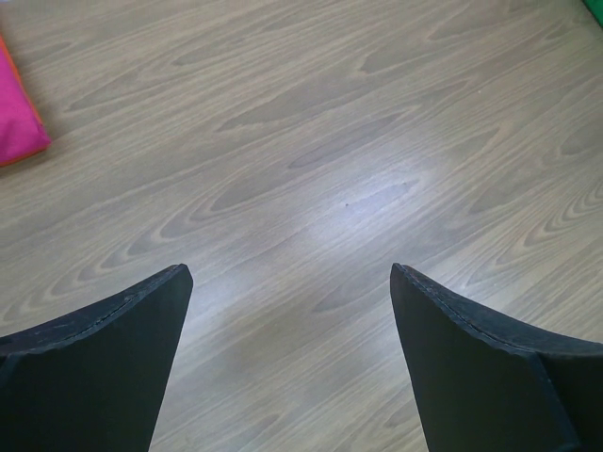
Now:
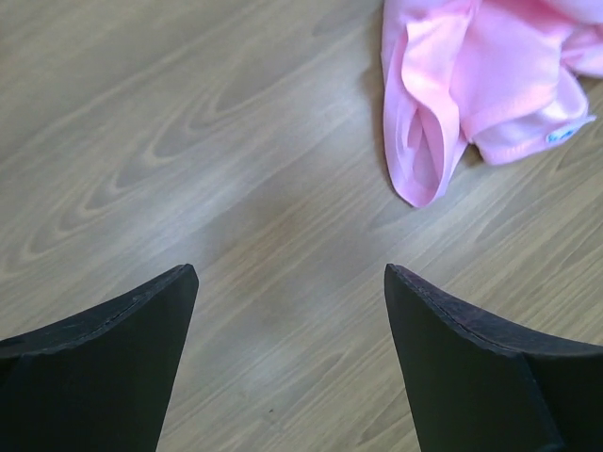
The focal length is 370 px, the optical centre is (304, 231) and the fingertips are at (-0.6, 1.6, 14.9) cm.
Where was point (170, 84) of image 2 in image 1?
[182, 188]
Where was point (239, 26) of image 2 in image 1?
[237, 157]
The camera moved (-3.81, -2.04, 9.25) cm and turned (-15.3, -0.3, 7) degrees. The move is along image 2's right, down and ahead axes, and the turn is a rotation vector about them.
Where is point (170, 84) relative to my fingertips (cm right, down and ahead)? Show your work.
Match in image 1: (182, 188)
Lens distortion: small, but the parallax is too slight for a reliable depth
Depth by eye ≈ 27.1 cm
Right of the camera ≈ -9.9 cm
Down from the camera ≈ -10.9 cm
From the fingertips = (right, down, depth) - fingertips = (-9.9, -10.9, 27.1) - (-0.6, 1.6, 14.9) = (-9.3, -12.5, 12.2) cm
Between the fingers? no
